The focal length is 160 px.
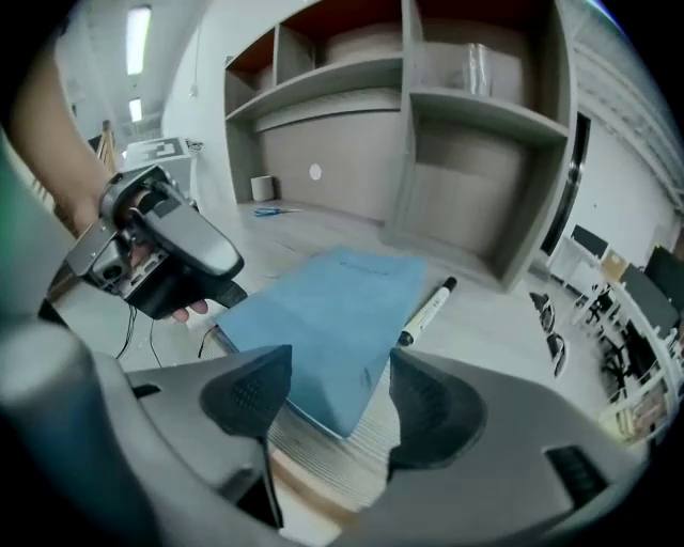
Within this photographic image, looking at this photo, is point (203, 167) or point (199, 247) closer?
point (199, 247)

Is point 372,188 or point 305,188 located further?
point 305,188

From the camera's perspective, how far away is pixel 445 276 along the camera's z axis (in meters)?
0.245

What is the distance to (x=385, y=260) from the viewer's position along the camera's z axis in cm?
26.7

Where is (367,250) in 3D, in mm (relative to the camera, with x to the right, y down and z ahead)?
(51, -36, 296)

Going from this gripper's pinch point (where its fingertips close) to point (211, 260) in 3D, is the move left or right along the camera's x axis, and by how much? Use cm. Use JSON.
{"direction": "left", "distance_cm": 7.2}

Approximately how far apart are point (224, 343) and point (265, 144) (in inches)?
27.80

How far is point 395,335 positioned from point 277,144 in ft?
2.264

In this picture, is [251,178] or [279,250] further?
[251,178]

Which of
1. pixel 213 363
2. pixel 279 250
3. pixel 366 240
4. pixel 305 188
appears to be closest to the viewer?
pixel 213 363

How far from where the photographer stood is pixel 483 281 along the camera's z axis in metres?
0.237

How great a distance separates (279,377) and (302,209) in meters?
0.485

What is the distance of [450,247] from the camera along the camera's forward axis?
33.5 centimetres

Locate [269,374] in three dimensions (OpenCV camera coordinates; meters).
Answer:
(-0.037, 0.055, 0.072)

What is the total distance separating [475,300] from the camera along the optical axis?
0.199 m

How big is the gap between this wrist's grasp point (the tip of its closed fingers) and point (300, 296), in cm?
8.8

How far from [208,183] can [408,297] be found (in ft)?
5.371

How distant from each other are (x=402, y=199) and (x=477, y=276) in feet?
0.681

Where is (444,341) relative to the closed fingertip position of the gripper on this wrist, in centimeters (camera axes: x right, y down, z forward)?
(12.1, 2.5, 4.3)

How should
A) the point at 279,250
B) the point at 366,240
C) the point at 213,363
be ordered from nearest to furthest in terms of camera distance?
1. the point at 213,363
2. the point at 279,250
3. the point at 366,240

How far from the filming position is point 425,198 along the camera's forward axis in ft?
1.097

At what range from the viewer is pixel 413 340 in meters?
0.146

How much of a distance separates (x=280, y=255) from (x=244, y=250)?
8.1cm

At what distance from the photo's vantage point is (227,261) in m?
0.090

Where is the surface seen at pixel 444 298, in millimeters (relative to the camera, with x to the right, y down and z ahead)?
(138, 38, 190)

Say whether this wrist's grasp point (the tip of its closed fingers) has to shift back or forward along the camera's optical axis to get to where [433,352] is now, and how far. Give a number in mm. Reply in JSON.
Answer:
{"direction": "forward", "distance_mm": 34}

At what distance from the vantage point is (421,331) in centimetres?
15.8
